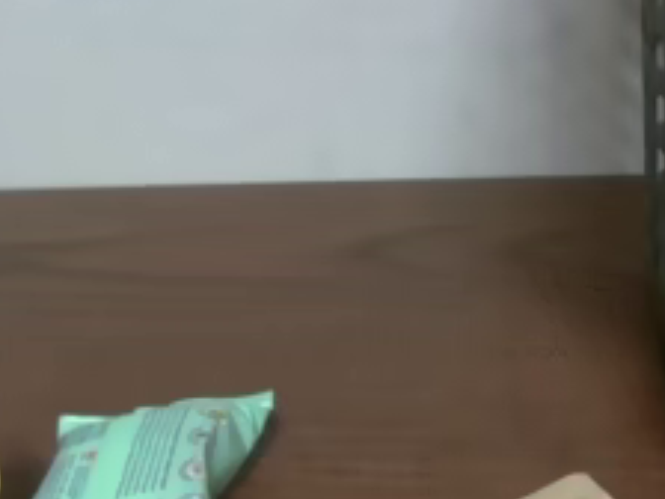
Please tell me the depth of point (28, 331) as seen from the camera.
Its depth is about 49.3 centimeters.
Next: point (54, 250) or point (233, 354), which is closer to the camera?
That's point (233, 354).
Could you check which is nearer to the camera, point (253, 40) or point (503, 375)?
Point (503, 375) is closer.
